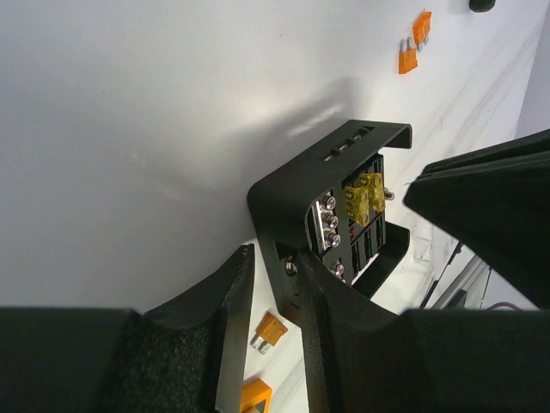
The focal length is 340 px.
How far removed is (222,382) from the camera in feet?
0.248

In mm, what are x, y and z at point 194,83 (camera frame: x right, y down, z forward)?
(-27, -42, 112)

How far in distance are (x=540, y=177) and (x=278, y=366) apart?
0.526 feet

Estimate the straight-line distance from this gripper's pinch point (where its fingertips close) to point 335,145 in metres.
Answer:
0.060

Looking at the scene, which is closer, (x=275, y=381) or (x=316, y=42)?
(x=316, y=42)

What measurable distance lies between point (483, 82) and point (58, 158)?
0.397m

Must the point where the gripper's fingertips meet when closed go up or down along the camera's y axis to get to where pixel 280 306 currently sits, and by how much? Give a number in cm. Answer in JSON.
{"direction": "down", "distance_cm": 3.3}

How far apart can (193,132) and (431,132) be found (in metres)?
0.228

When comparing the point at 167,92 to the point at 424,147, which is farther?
the point at 424,147

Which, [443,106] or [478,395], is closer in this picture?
[478,395]

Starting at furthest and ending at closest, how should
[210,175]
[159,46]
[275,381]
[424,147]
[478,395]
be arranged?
[424,147] → [275,381] → [210,175] → [159,46] → [478,395]

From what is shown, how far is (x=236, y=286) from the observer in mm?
99

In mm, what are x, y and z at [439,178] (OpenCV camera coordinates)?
(61, -11, 124)

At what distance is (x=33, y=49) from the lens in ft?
0.262

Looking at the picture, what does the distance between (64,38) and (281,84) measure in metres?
0.081

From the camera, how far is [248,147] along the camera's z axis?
13.7cm

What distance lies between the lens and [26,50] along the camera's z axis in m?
0.079

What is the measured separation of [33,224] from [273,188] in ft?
0.265

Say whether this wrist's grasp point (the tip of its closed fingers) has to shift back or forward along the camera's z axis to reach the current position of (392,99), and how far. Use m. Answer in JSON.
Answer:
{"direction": "forward", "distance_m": 0.065}

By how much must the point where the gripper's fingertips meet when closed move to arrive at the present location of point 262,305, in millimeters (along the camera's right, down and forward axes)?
(0, 31, 21)

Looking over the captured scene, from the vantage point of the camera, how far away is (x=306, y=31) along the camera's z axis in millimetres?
144

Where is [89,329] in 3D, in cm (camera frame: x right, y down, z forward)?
(-1.8, 1.2, 3.3)

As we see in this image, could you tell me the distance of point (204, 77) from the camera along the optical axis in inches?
4.51

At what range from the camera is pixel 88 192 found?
0.097 metres

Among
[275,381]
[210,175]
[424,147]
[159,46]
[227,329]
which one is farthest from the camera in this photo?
[424,147]

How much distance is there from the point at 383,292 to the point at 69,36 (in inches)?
10.86

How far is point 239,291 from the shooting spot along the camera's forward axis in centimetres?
10.2
